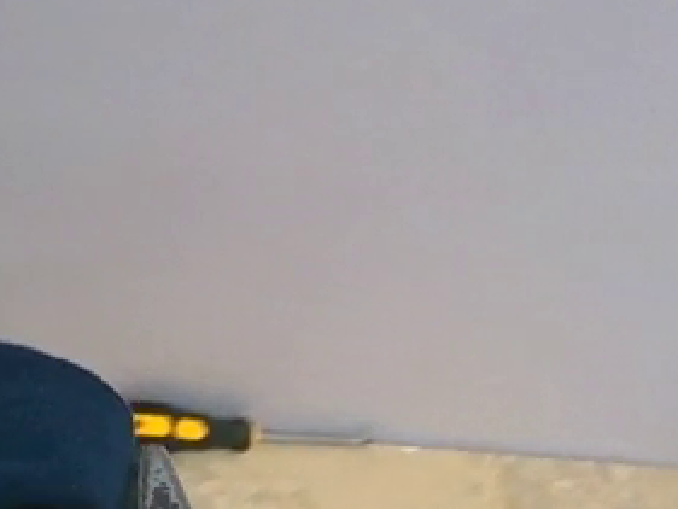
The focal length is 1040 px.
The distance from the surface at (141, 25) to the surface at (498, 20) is 14 cm.
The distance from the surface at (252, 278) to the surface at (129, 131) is 13 cm.
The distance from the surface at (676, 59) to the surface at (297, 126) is 16 cm.
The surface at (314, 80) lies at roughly 41 cm from the camera.
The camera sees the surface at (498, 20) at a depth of 41 cm.
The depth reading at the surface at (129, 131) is 42 cm.
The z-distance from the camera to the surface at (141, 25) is 37 cm.
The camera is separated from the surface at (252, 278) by 53 cm.
